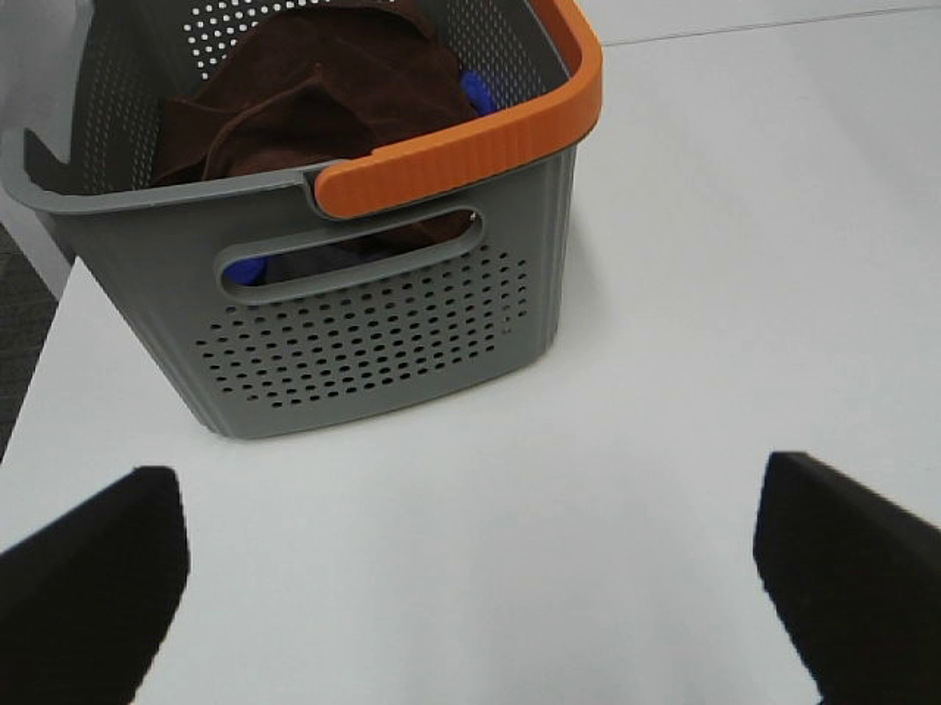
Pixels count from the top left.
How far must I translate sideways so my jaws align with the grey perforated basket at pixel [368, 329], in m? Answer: 0.047 m to the left, more or less.
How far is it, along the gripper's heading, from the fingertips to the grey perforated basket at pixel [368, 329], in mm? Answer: Estimated 244 mm.
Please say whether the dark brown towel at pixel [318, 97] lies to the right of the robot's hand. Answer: No
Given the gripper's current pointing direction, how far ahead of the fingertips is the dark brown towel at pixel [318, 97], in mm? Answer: Looks like 382 mm.
